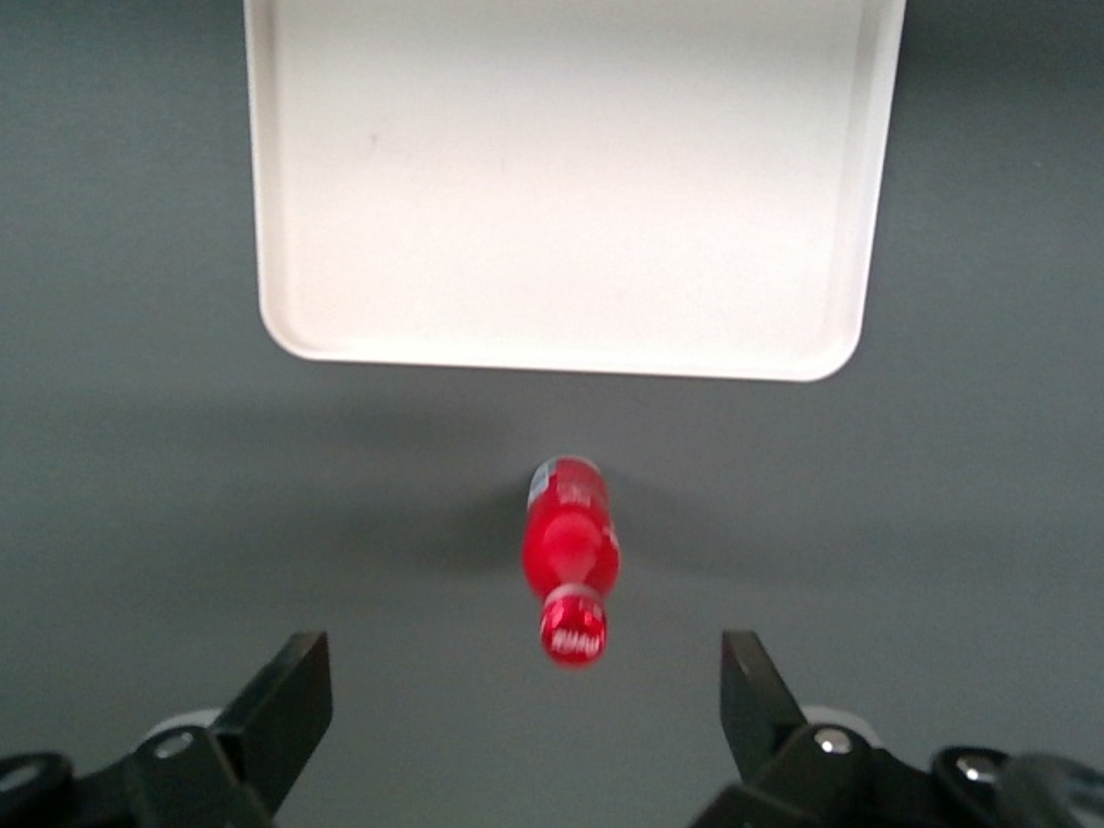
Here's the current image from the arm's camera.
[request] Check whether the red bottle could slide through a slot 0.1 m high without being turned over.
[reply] No
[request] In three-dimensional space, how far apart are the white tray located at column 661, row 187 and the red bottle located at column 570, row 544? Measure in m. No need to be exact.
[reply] 0.23 m
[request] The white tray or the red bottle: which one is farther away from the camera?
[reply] The white tray
